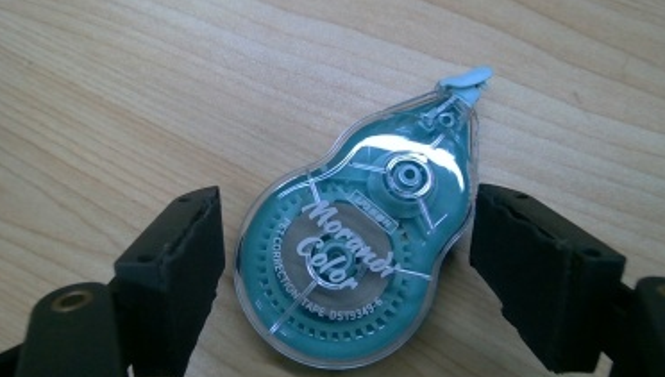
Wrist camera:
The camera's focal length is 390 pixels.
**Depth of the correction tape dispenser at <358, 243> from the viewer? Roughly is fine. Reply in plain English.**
I'd say 0.10 m.

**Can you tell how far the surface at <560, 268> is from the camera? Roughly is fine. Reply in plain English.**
Depth: 0.07 m.

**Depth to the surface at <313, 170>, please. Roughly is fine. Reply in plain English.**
I'd say 0.10 m.

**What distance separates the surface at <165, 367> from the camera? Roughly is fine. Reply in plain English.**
Close to 0.06 m.

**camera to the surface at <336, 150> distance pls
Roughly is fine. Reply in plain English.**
0.10 m.

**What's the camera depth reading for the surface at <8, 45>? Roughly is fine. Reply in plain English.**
The depth is 0.12 m.

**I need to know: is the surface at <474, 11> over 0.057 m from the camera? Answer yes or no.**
Yes

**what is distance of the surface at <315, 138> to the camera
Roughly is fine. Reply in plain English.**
It's about 0.12 m away.

